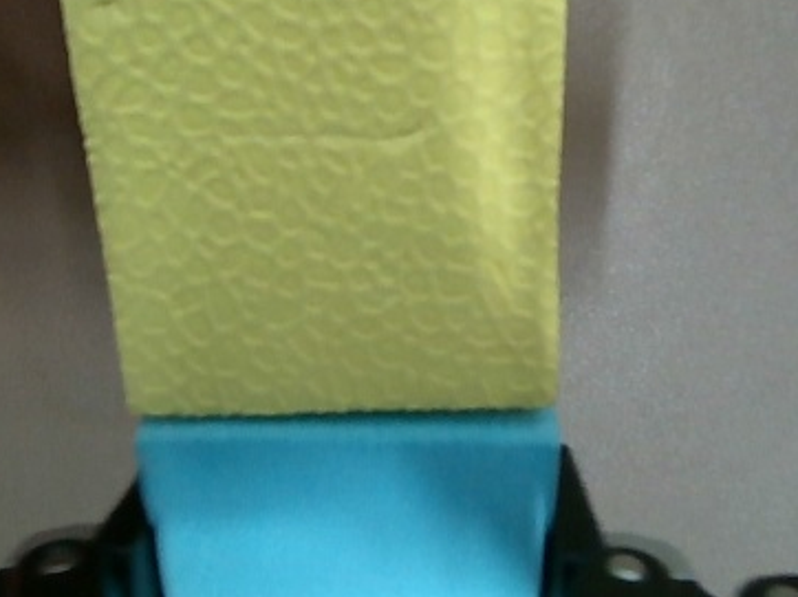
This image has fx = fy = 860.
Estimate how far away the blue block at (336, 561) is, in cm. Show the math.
Real span ≈ 5.7 cm
Endpoints: (160, 566), (543, 557)
Span in pixels = √((543 − 160)² + (566 − 557)²) = 383 px
Distance from the camera = focal length × real span / span in pixels = 860 × 5.7 / 383 = 12.8 cm
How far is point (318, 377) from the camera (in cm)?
11.6
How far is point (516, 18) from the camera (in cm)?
9.9
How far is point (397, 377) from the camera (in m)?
0.116
